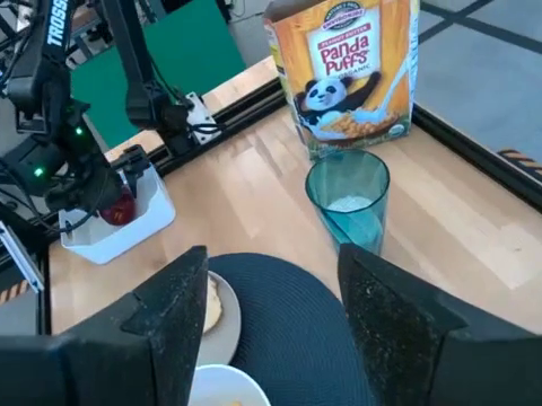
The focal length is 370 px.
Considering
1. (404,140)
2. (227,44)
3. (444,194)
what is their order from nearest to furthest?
(444,194), (404,140), (227,44)

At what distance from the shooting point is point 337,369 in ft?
1.459

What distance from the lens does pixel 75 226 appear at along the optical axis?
567mm

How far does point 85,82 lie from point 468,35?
2017 mm

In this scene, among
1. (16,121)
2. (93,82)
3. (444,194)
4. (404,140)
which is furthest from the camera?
(93,82)

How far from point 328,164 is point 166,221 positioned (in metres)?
0.342

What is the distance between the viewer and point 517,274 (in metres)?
0.459

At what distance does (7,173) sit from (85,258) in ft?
0.896

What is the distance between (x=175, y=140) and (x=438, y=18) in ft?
7.047

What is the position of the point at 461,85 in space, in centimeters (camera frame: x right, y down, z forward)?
(91.5, -57.2, 185.5)

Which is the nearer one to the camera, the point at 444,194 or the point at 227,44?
the point at 444,194

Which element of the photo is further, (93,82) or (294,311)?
(93,82)

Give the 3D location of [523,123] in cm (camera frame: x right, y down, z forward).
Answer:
(104.9, -33.3, 162.4)

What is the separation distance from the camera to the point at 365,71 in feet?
1.741

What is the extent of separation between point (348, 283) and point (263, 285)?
0.449 metres

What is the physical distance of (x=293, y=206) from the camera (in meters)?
0.612

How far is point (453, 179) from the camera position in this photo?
0.559 meters

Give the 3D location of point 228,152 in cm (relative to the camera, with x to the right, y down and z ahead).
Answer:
(-8.7, -10.2, 73.8)

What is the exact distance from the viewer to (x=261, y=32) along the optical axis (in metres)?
2.752

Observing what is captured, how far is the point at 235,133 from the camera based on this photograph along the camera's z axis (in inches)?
30.17

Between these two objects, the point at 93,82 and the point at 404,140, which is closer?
the point at 404,140

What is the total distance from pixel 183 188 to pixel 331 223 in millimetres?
382

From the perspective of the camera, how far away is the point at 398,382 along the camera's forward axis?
0.253 feet
